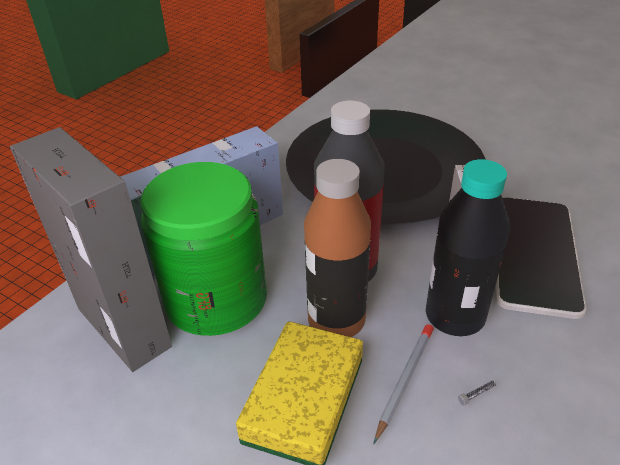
quick check: the box at pixel (95, 243) or the phone at pixel (540, 261) closer to cam? Answer: the box
Give an estimate of the distance between the pencil at pixel (403, 381) and the box at pixel (95, 243). I need it in millimetres. Answer: 245 millimetres
The sponge at pixel (301, 395) is how far from the camera in millimetres? Answer: 421 millimetres
Depth-wise, the point at (258, 165) or the point at (452, 262): which comes first? Answer: the point at (452, 262)
Which is the more distant of the point at (224, 255) and the point at (136, 175)? Answer: the point at (136, 175)
Camera distance of the pencil at pixel (403, 381) in millimetres? Answer: 450 millimetres
